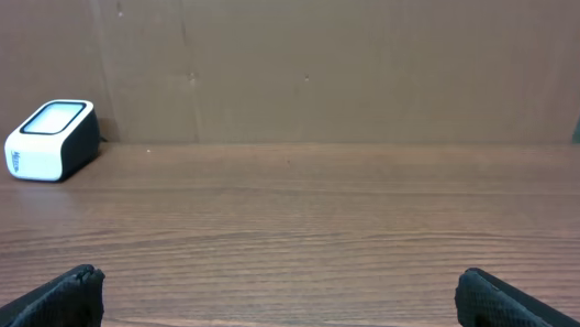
Query: In terms of distance to the camera, which is greater: the spot at pixel 57,286 or the spot at pixel 348,303?
Result: spot at pixel 348,303
Query: In terms of distance to the camera, which is greater: the spot at pixel 272,254 or the spot at pixel 53,216?
Result: spot at pixel 53,216
Query: How far into the scene is the spot at pixel 24,228, counting from the camera, in inches? Just the number.
Result: 16.5
